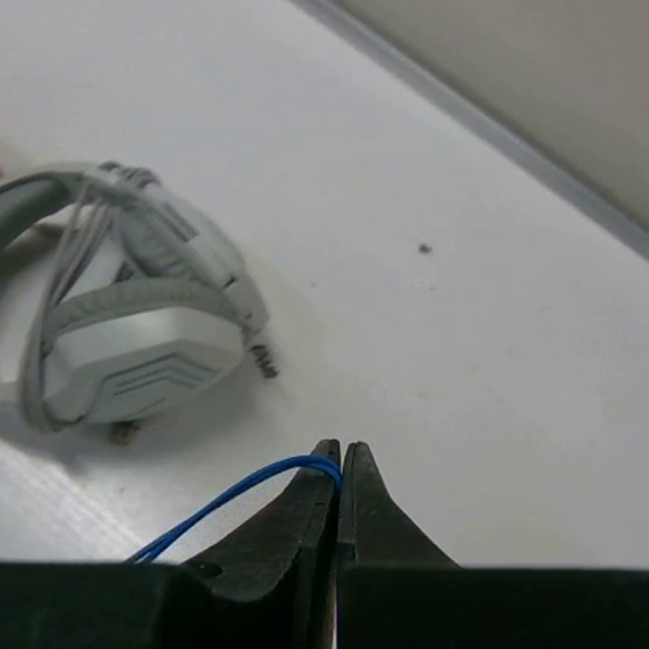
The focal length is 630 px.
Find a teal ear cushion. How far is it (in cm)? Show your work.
Position in the image: (129, 297)
Edge pixels: (45, 322), (220, 294)
Span in pixels = √((220 - 45)² + (322 - 294)²) = 177 px
Actual span ≈ 9.2 cm
Distance = focal length × actual span / span in pixels = 630 × 9.2 / 177 = 32.7 cm
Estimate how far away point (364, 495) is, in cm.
10.7
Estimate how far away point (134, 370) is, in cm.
32.2
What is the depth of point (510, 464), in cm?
44.7
